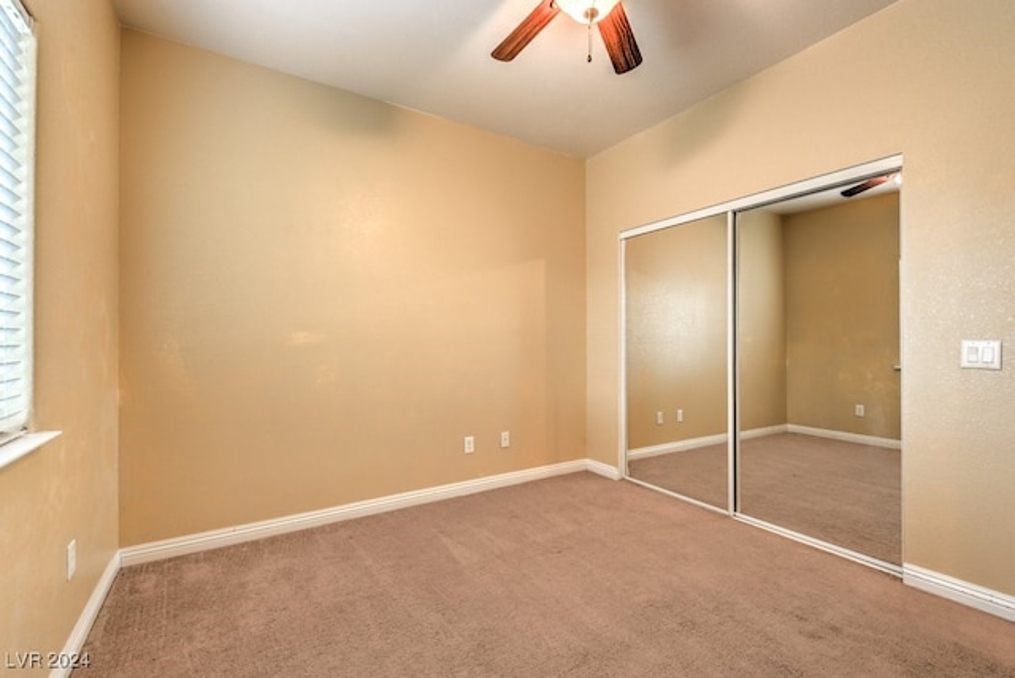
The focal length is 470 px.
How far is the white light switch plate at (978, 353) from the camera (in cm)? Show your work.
Edge pixels: (960, 354), (1001, 354)
Actual size ~ 17.6 cm
Size in the image = 1001 - 960 = 41 px
Depth = focal length * actual size / size in the image = 470 * 17.6 / 41 = 201.8 cm
